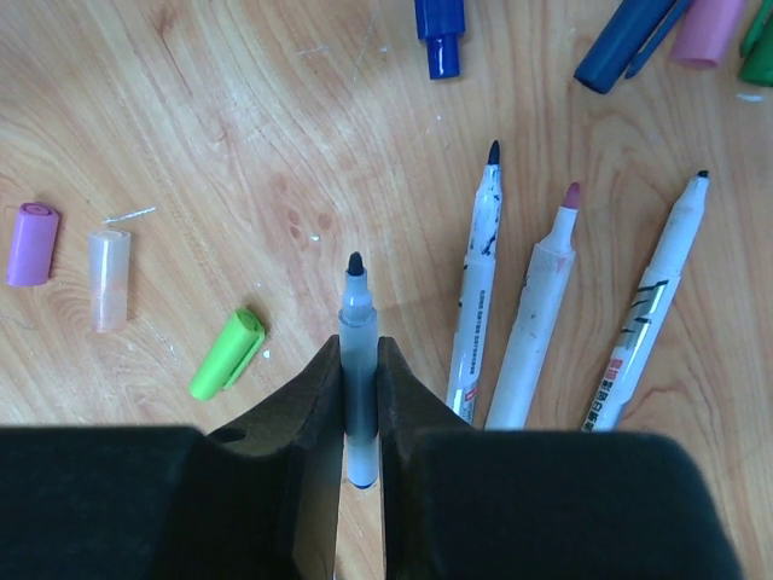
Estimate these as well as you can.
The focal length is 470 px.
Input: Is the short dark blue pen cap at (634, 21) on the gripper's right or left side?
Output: right
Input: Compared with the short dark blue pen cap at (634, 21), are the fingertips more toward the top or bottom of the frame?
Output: bottom
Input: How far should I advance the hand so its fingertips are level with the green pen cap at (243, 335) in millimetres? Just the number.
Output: 14
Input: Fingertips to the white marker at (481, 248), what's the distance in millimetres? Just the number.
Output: 49
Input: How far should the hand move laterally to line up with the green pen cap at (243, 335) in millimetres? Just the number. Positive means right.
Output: -43
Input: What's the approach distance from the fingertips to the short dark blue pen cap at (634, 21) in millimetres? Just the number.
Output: 48
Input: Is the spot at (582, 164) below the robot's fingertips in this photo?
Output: no
